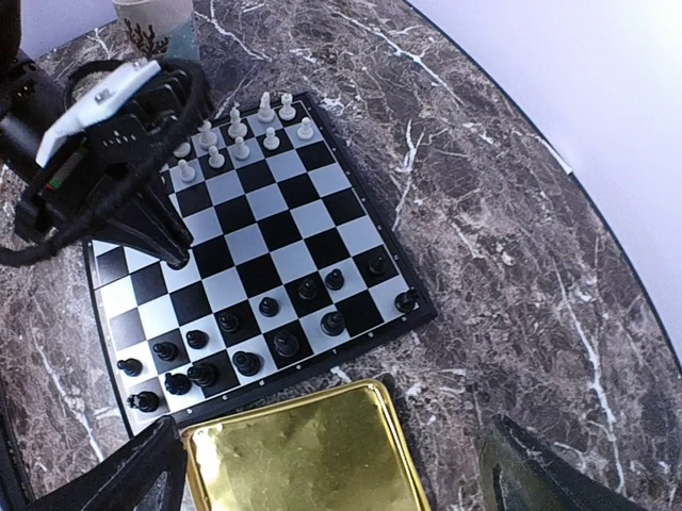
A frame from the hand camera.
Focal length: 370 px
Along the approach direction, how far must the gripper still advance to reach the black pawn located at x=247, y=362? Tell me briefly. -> Approximately 0.142 meters.
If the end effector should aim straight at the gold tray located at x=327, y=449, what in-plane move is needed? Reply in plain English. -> 0.004 meters to the left and 0.167 meters down, then it's aligned.
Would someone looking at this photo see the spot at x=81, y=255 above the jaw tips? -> Yes.
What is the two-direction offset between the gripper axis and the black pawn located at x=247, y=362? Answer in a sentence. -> The in-plane displacement from the gripper axis to the black pawn located at x=247, y=362 amounts to 0.064 meters to the left and 0.099 meters down.
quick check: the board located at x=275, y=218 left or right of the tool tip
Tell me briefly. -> From what I can see, left.
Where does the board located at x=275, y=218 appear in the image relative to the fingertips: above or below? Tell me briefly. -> In the image, the board located at x=275, y=218 is above the fingertips.
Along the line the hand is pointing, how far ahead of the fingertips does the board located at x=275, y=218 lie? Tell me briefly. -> The board located at x=275, y=218: 0.245 meters.
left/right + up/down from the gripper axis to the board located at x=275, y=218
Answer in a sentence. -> In the tool frame, pointing the fingers straight at the board located at x=275, y=218 calls for a shift of 0.051 meters to the left and 0.022 meters down.
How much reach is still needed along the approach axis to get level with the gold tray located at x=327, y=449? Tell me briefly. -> 0.111 meters in the pointing direction.
